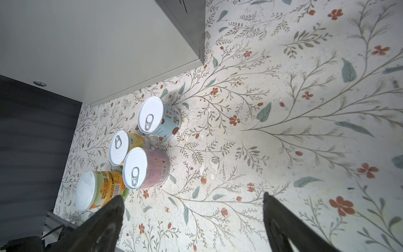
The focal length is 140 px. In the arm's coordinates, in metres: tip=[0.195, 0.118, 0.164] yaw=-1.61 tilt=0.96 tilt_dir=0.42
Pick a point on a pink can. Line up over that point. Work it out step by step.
Pink can: pixel (146, 168)
Where the gripper would land: (246, 189)
Gap right in the picture ≈ -0.159 m
Gap up in the picture ≈ 0.031 m
Picture right, in the arm's axes = (cos(yaw), sin(yaw)) = (cos(-1.61), sin(-1.61)) = (-0.039, -0.999)
Picture up, in the arm's axes = (-sin(yaw), cos(yaw)) = (0.999, -0.039)
Move = gap right * picture right + gap up * picture up = -0.159 * (-0.039, -0.999) + 0.031 * (0.999, -0.039) = (0.037, 0.158) m
Goal = tip + move = (0.195, 0.118) + (0.037, 0.158) = (0.232, 0.276) m
Distance to move = sqrt(0.037^2 + 0.158^2) = 0.162 m
Lined up before moving (within 0.02 m)? 0.162 >= 0.02, so no
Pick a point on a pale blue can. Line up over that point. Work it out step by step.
Pale blue can: pixel (160, 117)
Where the gripper would land: (246, 189)
Gap right in the picture ≈ -0.133 m
Gap up in the picture ≈ 0.118 m
Picture right, in the arm's axes = (cos(yaw), sin(yaw)) = (cos(-1.61), sin(-1.61)) = (-0.039, -0.999)
Picture up, in the arm's axes = (-sin(yaw), cos(yaw)) = (0.999, -0.039)
Move = gap right * picture right + gap up * picture up = -0.133 * (-0.039, -0.999) + 0.118 * (0.999, -0.039) = (0.123, 0.128) m
Goal = tip + move = (0.195, 0.118) + (0.123, 0.128) = (0.318, 0.246) m
Distance to move = sqrt(0.123^2 + 0.128^2) = 0.178 m
Lined up before moving (within 0.02 m)? 0.178 >= 0.02, so no
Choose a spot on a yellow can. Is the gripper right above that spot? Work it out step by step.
Yellow can: pixel (125, 147)
Where the gripper would land: (246, 189)
Gap right in the picture ≈ -0.235 m
Gap up in the picture ≈ 0.076 m
Picture right, in the arm's axes = (cos(yaw), sin(yaw)) = (cos(-1.61), sin(-1.61)) = (-0.039, -0.999)
Picture up, in the arm's axes = (-sin(yaw), cos(yaw)) = (0.999, -0.039)
Move = gap right * picture right + gap up * picture up = -0.235 * (-0.039, -0.999) + 0.076 * (0.999, -0.039) = (0.085, 0.232) m
Goal = tip + move = (0.195, 0.118) + (0.085, 0.232) = (0.280, 0.350) m
Distance to move = sqrt(0.085^2 + 0.232^2) = 0.247 m
Lined up (within 0.02 m)? 0.247 >= 0.02, so no
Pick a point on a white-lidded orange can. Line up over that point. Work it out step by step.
White-lidded orange can: pixel (96, 193)
Where the gripper would land: (246, 189)
Gap right in the picture ≈ -0.288 m
Gap up in the picture ≈ -0.012 m
Picture right, in the arm's axes = (cos(yaw), sin(yaw)) = (cos(-1.61), sin(-1.61)) = (-0.039, -0.999)
Picture up, in the arm's axes = (-sin(yaw), cos(yaw)) = (0.999, -0.039)
Move = gap right * picture right + gap up * picture up = -0.288 * (-0.039, -0.999) + (-0.012) * (0.999, -0.039) = (-0.001, 0.288) m
Goal = tip + move = (0.195, 0.118) + (-0.001, 0.288) = (0.194, 0.406) m
Distance to move = sqrt((-0.001)^2 + 0.288^2) = 0.288 m
Lined up before moving (within 0.02 m)? 0.288 >= 0.02, so no
